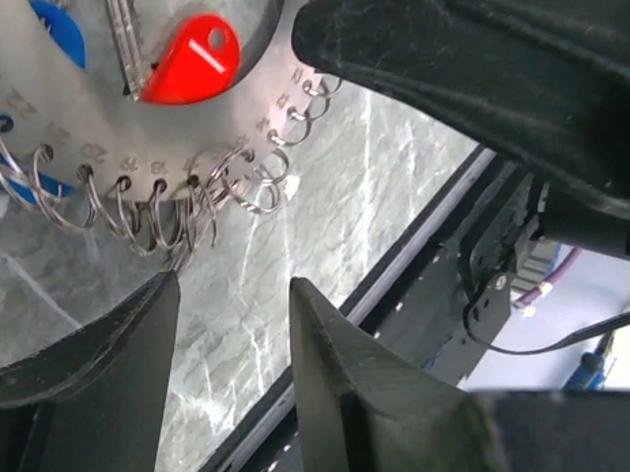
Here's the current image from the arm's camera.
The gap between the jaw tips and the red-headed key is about 63 mm.
